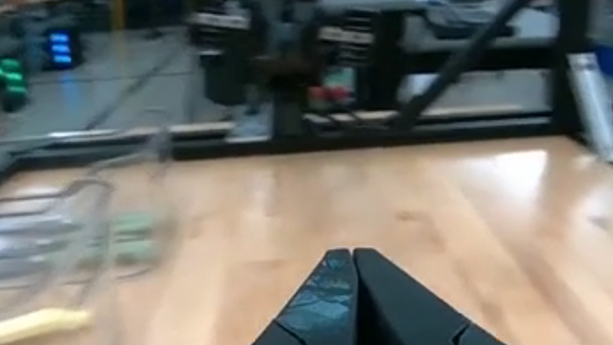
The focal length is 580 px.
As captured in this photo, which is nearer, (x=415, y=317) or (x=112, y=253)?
(x=415, y=317)

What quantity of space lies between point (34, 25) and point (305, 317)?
14.894ft

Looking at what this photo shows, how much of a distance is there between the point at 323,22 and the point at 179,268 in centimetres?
27.3

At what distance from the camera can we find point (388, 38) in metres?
1.12

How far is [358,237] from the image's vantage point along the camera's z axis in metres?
0.52

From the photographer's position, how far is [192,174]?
2.287 ft

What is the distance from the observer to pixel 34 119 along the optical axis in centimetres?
321.9

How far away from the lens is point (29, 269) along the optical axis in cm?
49.7

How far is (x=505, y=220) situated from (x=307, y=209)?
0.621 ft

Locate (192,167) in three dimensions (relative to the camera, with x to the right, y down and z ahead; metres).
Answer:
(-0.143, -0.006, 0.717)

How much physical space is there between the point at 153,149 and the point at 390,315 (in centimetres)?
72.1

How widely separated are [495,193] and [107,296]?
0.38 metres

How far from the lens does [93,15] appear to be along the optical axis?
173.09 inches

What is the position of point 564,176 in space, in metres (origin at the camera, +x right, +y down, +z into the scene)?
(0.277, 0.004, 0.618)

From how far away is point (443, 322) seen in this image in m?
0.07

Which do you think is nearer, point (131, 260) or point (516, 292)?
point (516, 292)

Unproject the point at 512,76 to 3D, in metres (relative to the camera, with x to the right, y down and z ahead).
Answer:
(0.300, -0.139, 0.840)

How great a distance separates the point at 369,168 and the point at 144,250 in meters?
0.28

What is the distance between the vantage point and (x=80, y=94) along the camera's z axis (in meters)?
3.63

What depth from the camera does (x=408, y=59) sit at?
112.2 cm

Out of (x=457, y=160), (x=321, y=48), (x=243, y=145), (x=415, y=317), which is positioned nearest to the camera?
(x=415, y=317)

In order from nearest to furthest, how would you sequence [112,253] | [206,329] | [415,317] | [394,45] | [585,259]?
[415,317] → [206,329] → [585,259] → [112,253] → [394,45]

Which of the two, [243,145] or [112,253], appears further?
[243,145]
